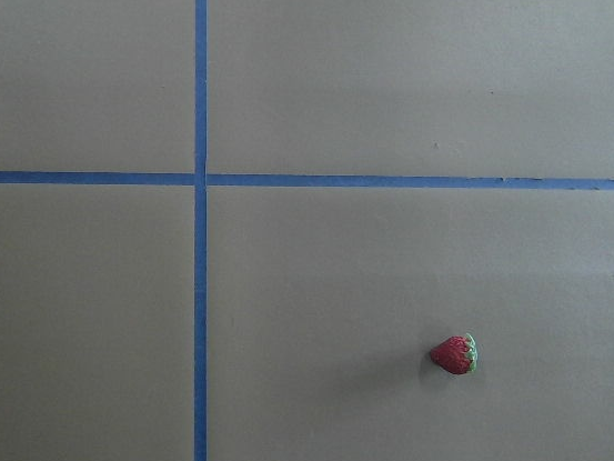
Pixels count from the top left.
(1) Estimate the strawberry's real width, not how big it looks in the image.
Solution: ~3.7 cm
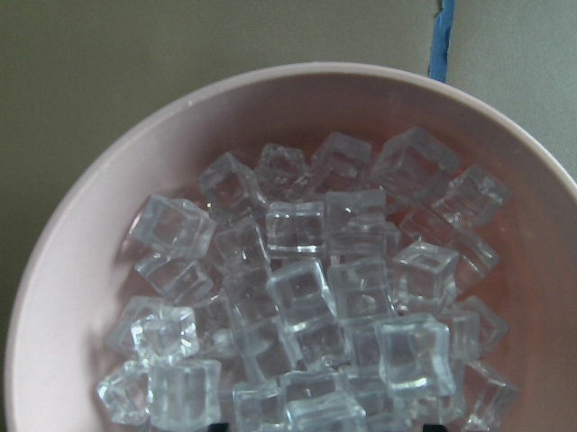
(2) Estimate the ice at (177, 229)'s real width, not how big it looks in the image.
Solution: ~2.9 cm
